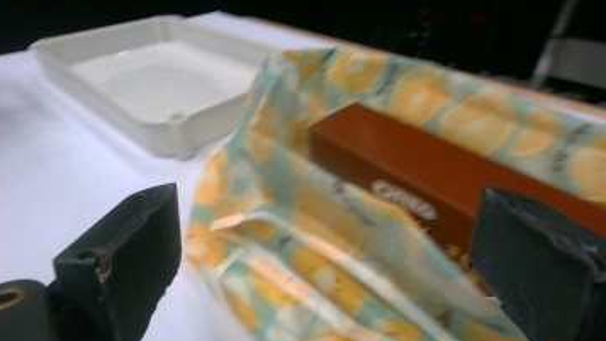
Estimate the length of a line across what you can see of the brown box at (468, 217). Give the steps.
Physical span ≈ 5.9 cm
Edge pixels: (452, 257), (492, 162)
Apparent span = sqrt((492 - 452)^2 + (257 - 162)^2) = 103 px
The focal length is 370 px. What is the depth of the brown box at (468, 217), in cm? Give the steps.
Depth = focal length * physical span / apparent span = 370 * 5.9 / 103 = 21.2 cm
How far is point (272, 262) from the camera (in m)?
0.21
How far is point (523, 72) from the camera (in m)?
1.86
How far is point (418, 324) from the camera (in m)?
0.17
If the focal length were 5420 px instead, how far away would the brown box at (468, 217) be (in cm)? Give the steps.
Depth = focal length * physical span / apparent span = 5420 * 5.9 / 103 = 310.5 cm
